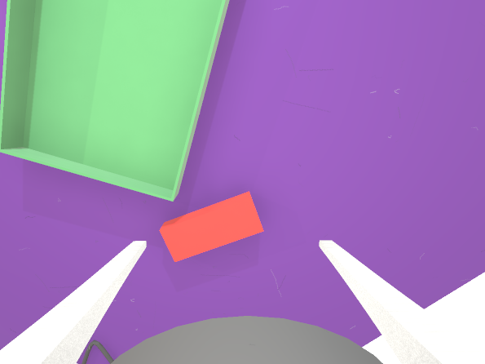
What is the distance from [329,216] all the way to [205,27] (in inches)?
7.91

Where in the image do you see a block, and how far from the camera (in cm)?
(211, 227), 23.2 cm

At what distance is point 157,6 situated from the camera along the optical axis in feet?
0.675

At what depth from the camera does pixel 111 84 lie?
8.48 inches

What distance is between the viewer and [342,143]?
24.3 centimetres

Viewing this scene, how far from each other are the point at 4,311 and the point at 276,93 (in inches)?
14.29

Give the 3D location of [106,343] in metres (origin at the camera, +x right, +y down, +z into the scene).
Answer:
(-0.155, 0.184, 0.276)

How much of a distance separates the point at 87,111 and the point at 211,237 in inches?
6.10

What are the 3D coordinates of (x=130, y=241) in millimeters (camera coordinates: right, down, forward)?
(-113, 61, 251)

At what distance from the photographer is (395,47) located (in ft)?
0.749

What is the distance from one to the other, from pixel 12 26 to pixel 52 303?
0.259m

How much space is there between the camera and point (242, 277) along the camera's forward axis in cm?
26.7

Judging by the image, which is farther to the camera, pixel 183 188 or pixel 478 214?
pixel 478 214

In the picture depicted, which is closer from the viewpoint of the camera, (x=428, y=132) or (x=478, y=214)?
(x=428, y=132)

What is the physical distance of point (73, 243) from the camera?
0.247m

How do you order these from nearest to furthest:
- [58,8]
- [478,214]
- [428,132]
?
[58,8] → [428,132] → [478,214]

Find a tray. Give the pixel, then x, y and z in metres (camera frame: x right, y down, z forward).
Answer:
(109,73), at (-0.111, -0.090, 0.214)

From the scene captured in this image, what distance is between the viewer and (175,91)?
0.220 meters

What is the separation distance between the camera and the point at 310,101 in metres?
0.233
